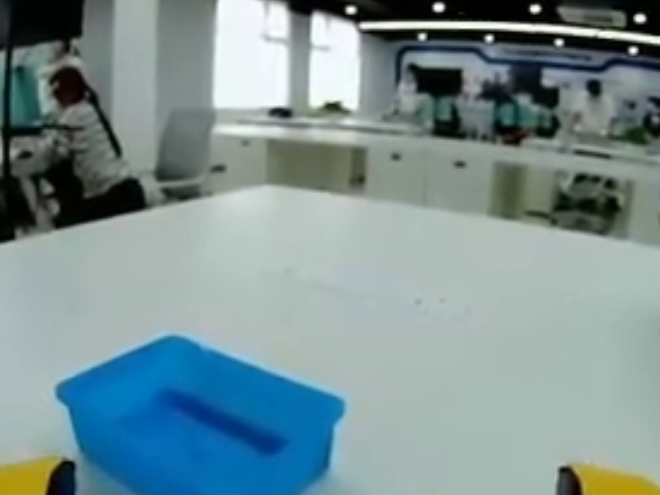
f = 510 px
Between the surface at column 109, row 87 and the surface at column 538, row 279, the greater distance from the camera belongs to the surface at column 109, row 87.
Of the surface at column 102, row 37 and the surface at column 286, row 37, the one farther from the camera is the surface at column 286, row 37.
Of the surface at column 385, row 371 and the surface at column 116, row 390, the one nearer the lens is the surface at column 116, row 390.
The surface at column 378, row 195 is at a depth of 2.97 metres.
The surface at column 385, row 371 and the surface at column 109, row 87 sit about 4.82 metres from each other.
